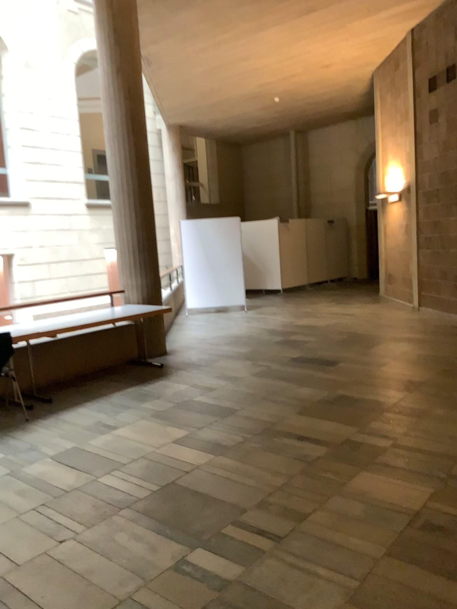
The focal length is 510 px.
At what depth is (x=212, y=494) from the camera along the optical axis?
116 inches

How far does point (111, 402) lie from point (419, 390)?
2.81 m

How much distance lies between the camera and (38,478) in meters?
3.31

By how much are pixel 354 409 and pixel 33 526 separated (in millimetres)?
2564

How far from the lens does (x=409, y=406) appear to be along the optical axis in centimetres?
415

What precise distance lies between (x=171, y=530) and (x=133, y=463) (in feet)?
2.94

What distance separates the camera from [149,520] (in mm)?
2705

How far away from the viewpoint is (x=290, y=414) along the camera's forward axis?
421 centimetres

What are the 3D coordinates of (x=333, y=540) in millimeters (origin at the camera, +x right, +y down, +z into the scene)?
(494, 1130, 2426)

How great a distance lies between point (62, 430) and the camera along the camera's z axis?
4.13 metres

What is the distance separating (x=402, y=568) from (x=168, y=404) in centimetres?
280

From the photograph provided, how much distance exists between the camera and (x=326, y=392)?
15.4 feet

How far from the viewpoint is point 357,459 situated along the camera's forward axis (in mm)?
3277

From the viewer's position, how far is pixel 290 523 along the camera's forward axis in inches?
102

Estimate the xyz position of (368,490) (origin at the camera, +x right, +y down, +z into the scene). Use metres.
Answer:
(0.78, 1.05, 2.86)

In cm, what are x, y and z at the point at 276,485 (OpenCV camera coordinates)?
(27, 108, 300)
